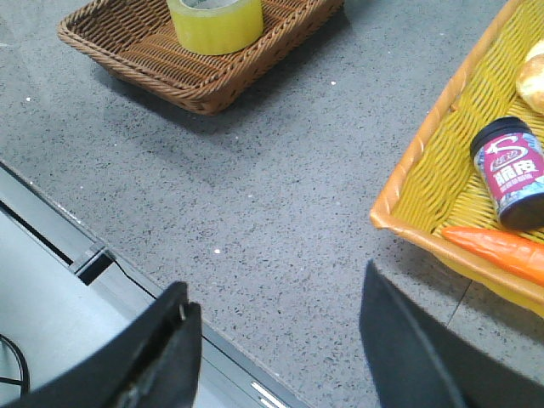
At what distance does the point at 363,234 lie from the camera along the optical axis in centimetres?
34.9

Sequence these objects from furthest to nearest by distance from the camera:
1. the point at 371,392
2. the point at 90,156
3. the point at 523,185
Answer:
the point at 90,156
the point at 523,185
the point at 371,392

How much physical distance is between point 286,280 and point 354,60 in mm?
294

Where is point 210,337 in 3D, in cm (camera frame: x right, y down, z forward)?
(-4.3, 10.5, 30.8)

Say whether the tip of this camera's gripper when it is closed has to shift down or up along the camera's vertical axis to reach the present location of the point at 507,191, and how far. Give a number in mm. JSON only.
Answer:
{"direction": "up", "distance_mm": 34}

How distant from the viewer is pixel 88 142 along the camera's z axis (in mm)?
454

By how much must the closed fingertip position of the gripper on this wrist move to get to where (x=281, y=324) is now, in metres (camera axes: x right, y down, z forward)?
(0.006, 0.064, 0.192)

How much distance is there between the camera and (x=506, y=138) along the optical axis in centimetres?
32.5

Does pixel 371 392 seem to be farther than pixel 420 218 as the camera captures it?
No

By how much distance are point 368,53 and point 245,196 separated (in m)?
0.250

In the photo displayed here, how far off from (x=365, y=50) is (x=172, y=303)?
476 millimetres

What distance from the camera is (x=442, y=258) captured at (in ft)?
0.941

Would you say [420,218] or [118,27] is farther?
[118,27]

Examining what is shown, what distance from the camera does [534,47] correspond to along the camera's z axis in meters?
0.402

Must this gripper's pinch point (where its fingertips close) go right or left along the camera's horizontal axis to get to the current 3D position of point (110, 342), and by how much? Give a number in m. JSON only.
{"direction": "left", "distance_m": 0.034}

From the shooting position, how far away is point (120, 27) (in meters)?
0.532

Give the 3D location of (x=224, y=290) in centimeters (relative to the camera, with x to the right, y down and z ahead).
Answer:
(-3.5, 7.6, 33.0)

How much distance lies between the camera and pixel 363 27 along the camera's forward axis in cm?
53.8

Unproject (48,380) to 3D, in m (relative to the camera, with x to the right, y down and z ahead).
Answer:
(-0.565, 0.477, 1.082)

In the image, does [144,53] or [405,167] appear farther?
[144,53]

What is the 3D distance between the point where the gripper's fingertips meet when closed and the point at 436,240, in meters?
0.173

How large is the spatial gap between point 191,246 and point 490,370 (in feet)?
1.009

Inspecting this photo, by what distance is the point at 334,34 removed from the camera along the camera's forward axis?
534mm

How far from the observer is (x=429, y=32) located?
516mm

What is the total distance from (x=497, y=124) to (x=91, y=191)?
1.201ft

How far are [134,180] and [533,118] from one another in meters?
0.386

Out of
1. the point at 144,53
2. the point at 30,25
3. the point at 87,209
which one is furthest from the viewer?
the point at 30,25
